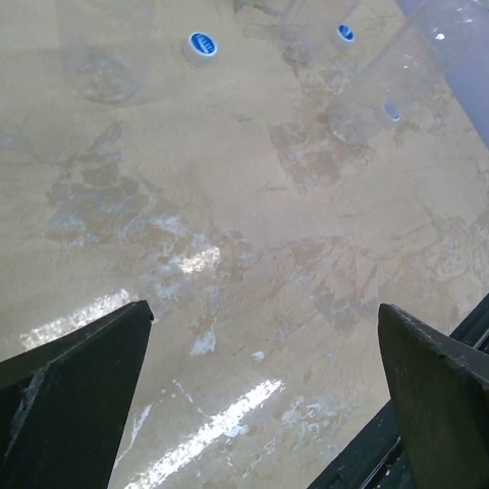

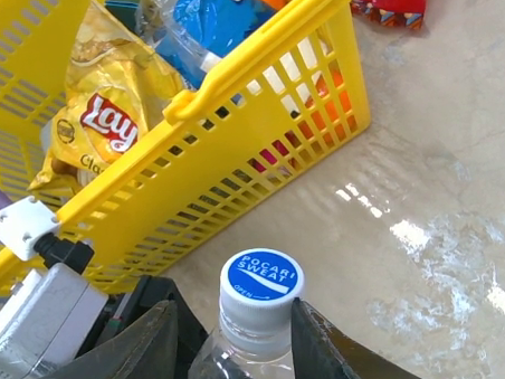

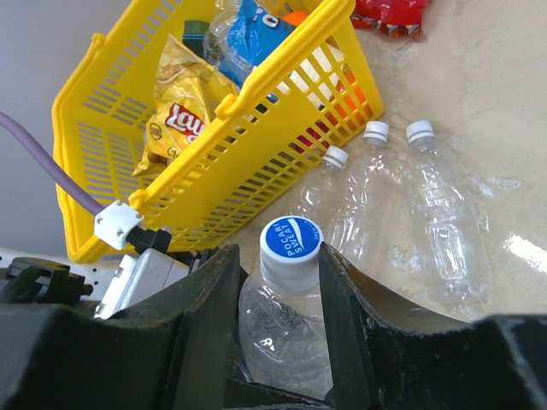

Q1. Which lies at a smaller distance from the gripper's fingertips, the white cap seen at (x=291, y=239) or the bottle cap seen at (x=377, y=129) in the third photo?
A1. The white cap.

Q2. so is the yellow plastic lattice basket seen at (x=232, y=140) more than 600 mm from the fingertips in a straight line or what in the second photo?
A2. No.

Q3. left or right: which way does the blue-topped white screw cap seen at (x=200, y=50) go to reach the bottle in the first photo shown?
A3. Right.

